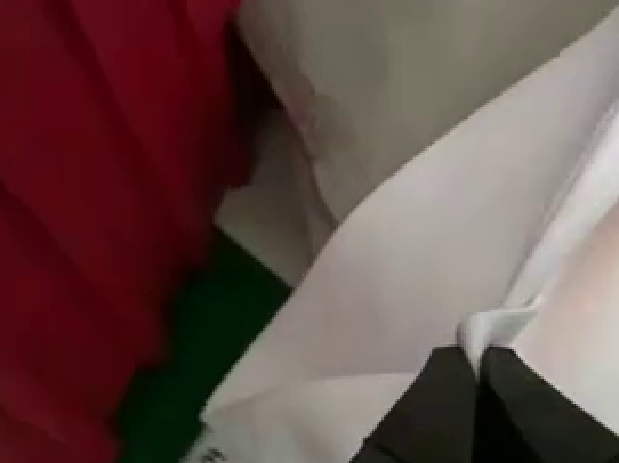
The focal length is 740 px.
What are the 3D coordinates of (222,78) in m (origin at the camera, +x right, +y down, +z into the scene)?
(-0.024, -0.043, 0.213)

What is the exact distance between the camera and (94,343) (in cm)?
19.3

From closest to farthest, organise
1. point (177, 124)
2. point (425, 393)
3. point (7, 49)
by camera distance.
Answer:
point (425, 393)
point (7, 49)
point (177, 124)

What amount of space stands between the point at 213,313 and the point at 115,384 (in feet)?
0.119

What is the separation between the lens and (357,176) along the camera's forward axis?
181mm

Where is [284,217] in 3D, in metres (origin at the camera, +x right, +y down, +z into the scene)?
(-0.007, -0.004, 0.242)

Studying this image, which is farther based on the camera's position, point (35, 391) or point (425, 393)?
point (35, 391)

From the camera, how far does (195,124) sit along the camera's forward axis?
20.8 cm

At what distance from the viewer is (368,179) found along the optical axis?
0.588 ft

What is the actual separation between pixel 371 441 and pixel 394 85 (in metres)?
0.126

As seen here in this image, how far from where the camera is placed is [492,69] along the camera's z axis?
18.6cm

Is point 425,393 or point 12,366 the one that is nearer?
point 425,393

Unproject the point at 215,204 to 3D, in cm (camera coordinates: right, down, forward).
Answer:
(-2.9, -0.8, 23.9)

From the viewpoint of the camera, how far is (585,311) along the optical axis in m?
0.146

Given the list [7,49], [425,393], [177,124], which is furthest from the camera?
[177,124]

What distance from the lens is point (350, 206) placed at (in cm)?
18.0

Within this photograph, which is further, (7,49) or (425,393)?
(7,49)

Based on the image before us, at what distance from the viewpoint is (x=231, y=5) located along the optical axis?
20.4cm

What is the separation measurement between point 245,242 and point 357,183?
0.069 m

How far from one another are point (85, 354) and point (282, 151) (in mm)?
98

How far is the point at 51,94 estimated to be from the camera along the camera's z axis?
146 millimetres

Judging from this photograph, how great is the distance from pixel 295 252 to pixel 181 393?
0.180 feet
